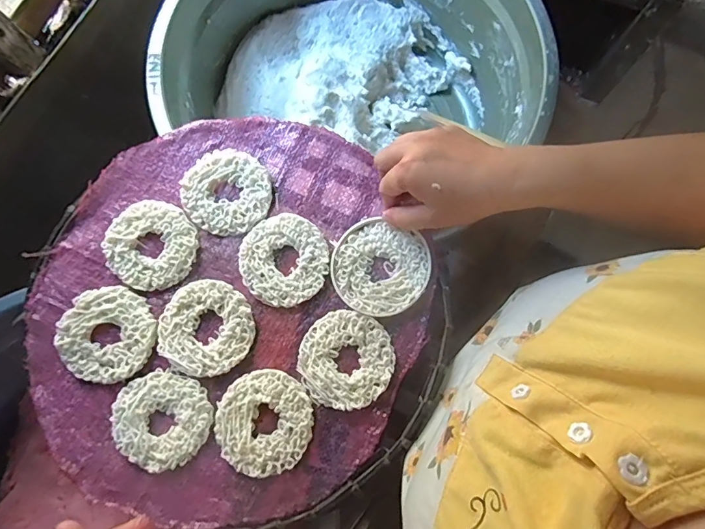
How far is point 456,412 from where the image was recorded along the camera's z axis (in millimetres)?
308

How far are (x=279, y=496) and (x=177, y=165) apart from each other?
0.306 metres

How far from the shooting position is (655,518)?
0.189 meters

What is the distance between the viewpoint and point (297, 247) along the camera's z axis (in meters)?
0.406

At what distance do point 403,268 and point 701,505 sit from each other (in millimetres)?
255

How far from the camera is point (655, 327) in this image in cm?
23.8

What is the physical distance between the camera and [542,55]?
0.464 meters

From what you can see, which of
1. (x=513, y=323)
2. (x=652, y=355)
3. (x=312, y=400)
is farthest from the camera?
(x=312, y=400)

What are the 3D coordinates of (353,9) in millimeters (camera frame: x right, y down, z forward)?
(1, -339, 600)

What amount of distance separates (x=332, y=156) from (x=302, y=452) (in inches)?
10.30

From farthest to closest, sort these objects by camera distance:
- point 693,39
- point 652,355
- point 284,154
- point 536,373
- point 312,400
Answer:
point 693,39
point 284,154
point 312,400
point 536,373
point 652,355

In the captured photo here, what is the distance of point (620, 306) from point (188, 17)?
514mm

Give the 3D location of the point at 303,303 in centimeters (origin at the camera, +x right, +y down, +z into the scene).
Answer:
(-4.4, 3.5, 39.9)

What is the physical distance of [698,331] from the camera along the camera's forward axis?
0.219 metres

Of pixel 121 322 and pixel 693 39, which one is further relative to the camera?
pixel 693 39

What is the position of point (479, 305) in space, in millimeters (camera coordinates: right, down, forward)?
(163, 53, 578)

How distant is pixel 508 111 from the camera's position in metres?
0.528

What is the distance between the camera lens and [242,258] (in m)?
0.403

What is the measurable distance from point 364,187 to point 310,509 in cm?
27.7

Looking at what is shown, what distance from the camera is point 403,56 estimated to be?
2.028 feet

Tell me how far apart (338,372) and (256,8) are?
47.2 cm

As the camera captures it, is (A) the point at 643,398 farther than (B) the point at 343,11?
No

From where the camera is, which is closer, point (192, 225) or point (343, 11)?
point (192, 225)
